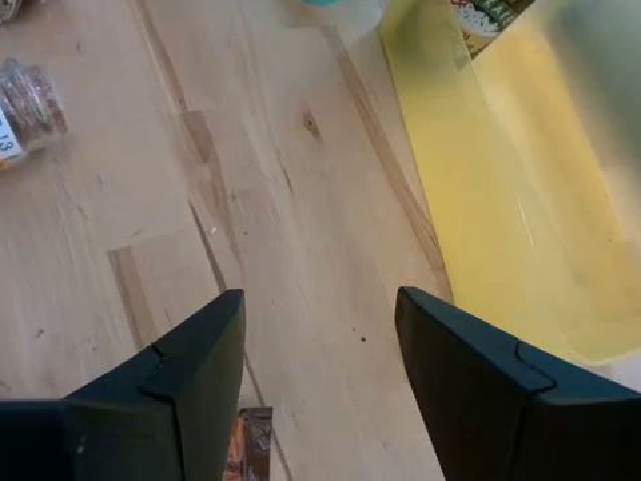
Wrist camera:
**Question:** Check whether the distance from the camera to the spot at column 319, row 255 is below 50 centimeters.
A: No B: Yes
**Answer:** B

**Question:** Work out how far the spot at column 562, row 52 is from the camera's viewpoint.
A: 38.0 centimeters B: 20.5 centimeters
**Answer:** A

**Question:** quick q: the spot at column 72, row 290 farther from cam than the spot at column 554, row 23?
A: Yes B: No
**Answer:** B

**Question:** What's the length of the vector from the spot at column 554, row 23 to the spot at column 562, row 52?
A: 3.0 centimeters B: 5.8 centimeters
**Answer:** A

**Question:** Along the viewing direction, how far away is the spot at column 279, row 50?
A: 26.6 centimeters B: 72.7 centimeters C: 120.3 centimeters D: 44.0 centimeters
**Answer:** A

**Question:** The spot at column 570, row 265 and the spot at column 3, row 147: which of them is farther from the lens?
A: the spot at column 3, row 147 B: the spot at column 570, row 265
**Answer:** B

